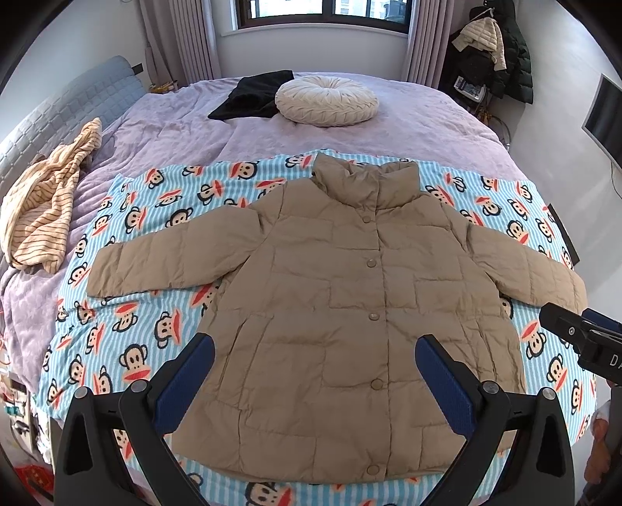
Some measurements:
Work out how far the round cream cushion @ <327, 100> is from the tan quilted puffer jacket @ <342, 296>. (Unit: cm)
I get 61.5 cm.
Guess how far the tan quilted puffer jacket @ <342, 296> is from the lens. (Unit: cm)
About 37.5 cm.
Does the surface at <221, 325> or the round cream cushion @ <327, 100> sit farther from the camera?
The round cream cushion @ <327, 100> is the farther one.
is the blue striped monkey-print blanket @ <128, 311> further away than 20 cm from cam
yes
